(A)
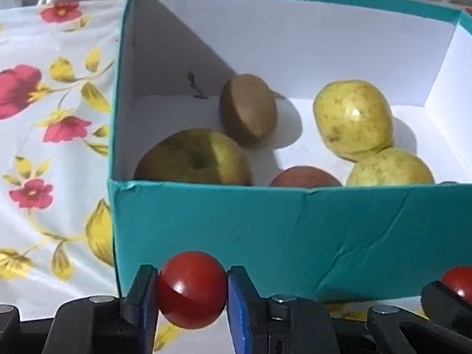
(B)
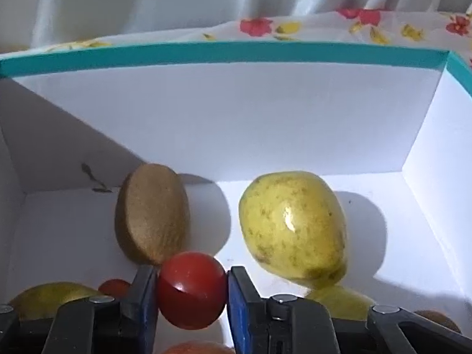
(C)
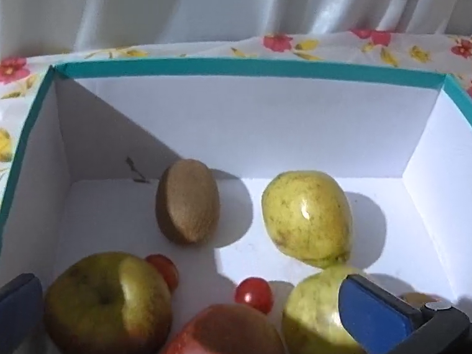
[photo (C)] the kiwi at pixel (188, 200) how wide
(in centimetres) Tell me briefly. Somewhere near 4 centimetres.
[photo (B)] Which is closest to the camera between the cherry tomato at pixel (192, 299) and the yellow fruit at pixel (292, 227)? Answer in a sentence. The cherry tomato is the nearer one.
